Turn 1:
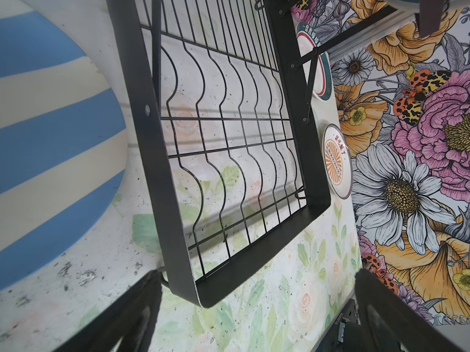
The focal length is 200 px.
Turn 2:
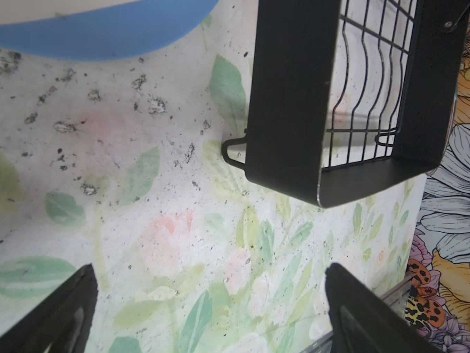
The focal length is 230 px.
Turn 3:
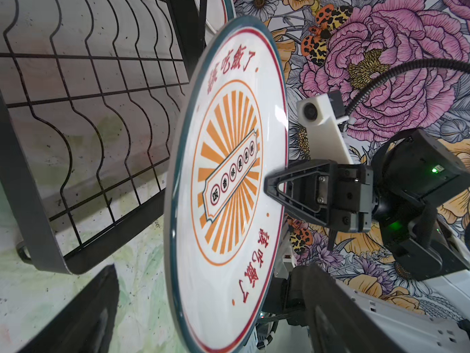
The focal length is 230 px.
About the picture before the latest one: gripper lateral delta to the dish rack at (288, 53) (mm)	right by 41
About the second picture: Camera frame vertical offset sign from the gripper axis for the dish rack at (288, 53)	up
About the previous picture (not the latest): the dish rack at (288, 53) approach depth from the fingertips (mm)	67
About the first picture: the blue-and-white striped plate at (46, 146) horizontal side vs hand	left
